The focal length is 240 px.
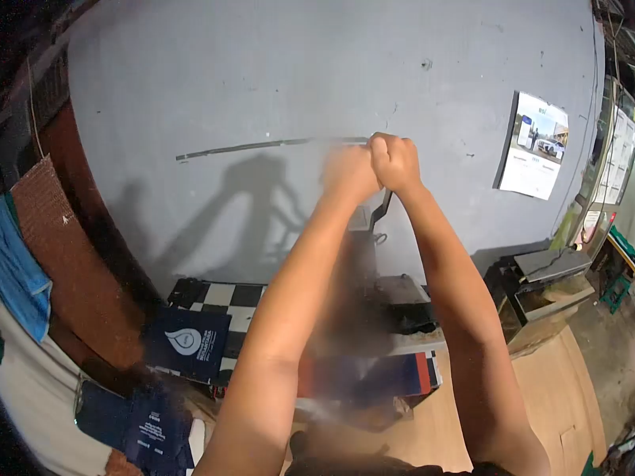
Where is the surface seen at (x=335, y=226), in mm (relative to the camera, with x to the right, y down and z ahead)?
(26, -16, 353)

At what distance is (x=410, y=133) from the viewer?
0.73 m

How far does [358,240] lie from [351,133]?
0.35m

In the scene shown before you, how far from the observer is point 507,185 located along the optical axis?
0.78m

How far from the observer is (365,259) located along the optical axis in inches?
30.00

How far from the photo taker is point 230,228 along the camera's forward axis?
1001mm

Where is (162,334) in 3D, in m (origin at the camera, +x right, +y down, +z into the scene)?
(-0.683, 0.415, 0.845)

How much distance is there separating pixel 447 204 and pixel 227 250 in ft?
3.27

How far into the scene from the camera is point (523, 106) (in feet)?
1.85

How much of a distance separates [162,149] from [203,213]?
34.2 centimetres

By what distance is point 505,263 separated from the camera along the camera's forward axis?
87.6 centimetres

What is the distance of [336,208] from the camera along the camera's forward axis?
352mm

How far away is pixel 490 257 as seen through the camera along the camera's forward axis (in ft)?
3.74

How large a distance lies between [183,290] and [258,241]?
518 mm

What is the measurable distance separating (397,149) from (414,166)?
0.136 ft

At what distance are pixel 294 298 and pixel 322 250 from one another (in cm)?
7.9

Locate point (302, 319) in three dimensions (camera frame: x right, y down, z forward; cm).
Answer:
(-2.1, 11.0, 31.5)

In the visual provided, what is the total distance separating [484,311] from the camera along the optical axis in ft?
0.86
